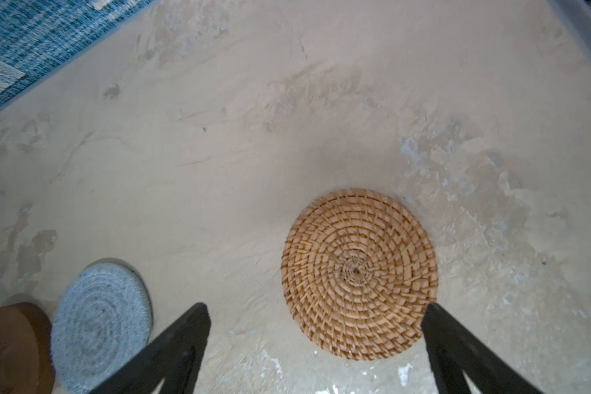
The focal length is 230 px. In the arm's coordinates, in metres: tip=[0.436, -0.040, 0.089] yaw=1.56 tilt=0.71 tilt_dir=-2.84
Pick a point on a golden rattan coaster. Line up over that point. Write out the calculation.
Golden rattan coaster: at (360, 271)
Spot straight below the gripper: (338, 286)
Error right in the picture ≈ 0.016 m
Error up in the picture ≈ 0.010 m
Picture right, in the arm's axes = (cos(yaw), sin(yaw)) = (cos(1.56), sin(1.56)) = (0.011, 1.000)
Picture up, in the arm's axes = (-sin(yaw), cos(yaw)) = (-1.000, 0.011)
Move = error right · picture right + error up · picture up = 0.016 · (0.011, 1.000) + 0.010 · (-1.000, 0.011) = (-0.010, 0.016) m
Goal = tip + move = (0.436, -0.040) + (-0.010, 0.016) = (0.426, -0.024) m
Distance to move = √((-0.010)² + 0.016²) = 0.019 m
Lined up already (within 0.02 m)? 0.019 < 0.02, so yes
